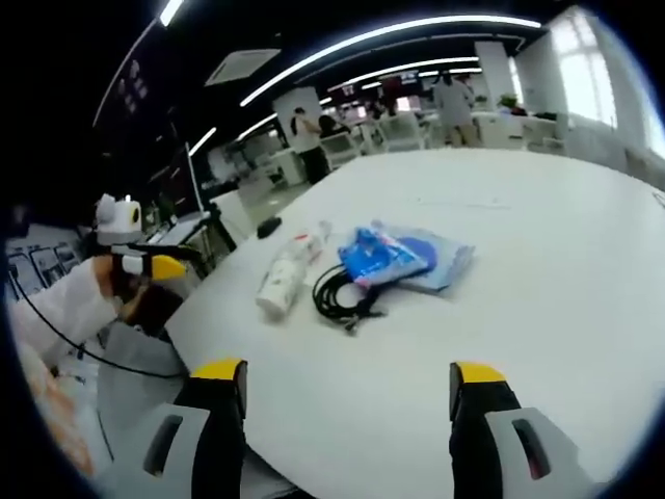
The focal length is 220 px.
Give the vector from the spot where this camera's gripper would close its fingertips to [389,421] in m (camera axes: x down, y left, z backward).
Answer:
(0.108, -0.035, -0.047)

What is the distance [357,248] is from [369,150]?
11.435 ft

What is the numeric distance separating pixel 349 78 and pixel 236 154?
3049mm

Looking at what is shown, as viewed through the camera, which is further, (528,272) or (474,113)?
(474,113)

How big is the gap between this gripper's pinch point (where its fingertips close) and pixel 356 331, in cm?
16.0

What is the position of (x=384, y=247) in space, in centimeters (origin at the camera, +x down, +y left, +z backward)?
(-1.9, -6.4, -33.5)

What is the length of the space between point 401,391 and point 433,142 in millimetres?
3217

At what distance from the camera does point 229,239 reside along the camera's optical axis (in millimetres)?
800

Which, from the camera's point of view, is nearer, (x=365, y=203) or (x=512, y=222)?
(x=512, y=222)

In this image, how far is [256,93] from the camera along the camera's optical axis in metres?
3.437

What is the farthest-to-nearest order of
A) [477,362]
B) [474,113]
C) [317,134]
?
1. [317,134]
2. [474,113]
3. [477,362]

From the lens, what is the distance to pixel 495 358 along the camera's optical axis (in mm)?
183

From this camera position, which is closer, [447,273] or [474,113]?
[447,273]

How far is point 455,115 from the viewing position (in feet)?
6.428

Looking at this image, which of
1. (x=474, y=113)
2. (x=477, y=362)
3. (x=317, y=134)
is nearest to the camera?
(x=477, y=362)

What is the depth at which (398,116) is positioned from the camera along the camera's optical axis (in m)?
1.983

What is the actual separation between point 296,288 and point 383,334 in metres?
0.168

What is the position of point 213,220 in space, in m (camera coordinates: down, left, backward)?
(-0.144, 0.480, -0.700)

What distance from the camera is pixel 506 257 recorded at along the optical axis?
0.284 meters

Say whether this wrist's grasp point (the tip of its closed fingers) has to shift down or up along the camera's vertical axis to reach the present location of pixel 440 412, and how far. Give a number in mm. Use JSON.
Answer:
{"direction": "down", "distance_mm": 96}

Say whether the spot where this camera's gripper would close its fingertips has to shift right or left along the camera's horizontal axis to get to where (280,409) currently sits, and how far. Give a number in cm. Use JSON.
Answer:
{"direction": "left", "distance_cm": 8.9}

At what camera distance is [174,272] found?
0.201 m

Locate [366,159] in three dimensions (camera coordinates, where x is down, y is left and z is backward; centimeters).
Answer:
(-53.2, -12.0, -107.3)

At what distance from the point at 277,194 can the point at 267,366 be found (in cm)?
420.0

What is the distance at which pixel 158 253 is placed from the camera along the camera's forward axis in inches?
10.33

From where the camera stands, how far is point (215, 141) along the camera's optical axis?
390.4 centimetres

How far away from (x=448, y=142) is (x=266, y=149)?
377.2 centimetres
